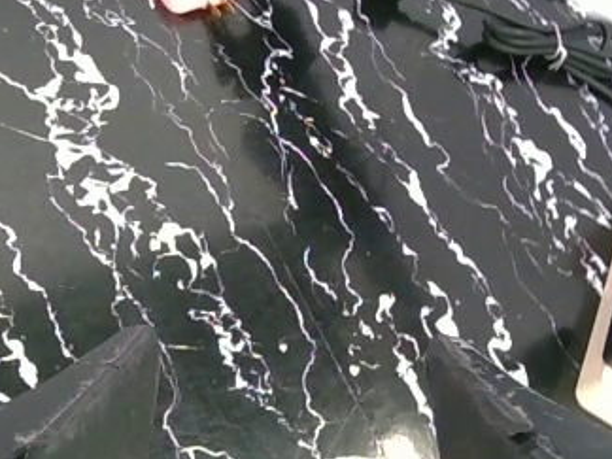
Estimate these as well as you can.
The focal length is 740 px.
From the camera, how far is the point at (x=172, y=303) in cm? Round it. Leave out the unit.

45

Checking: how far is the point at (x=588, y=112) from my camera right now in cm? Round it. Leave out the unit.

66

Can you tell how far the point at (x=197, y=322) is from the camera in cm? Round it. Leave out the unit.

45

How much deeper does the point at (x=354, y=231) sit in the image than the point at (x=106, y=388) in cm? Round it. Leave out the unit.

41

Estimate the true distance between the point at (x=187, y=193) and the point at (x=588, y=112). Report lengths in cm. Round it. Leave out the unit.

38

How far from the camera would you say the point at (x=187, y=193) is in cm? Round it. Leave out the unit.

49

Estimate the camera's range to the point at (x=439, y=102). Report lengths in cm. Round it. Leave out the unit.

60

